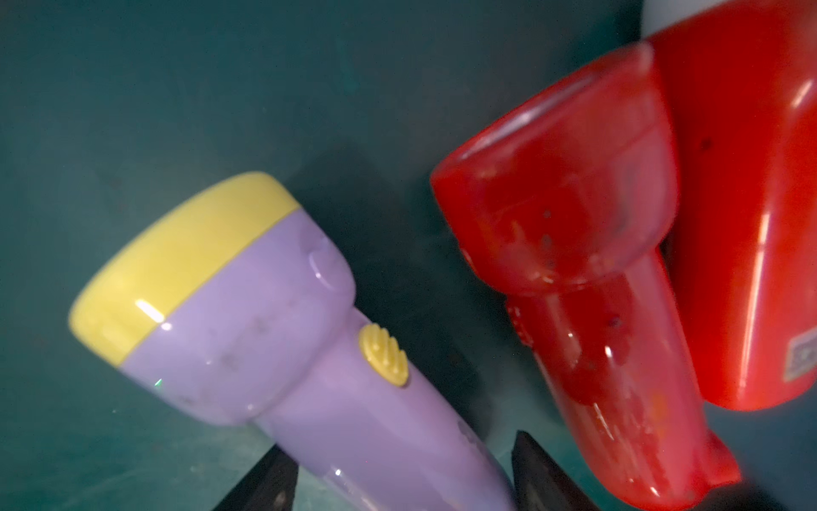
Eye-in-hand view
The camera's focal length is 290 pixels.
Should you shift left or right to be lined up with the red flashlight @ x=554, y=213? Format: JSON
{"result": "right"}
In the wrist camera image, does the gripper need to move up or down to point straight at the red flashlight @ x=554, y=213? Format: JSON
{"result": "up"}
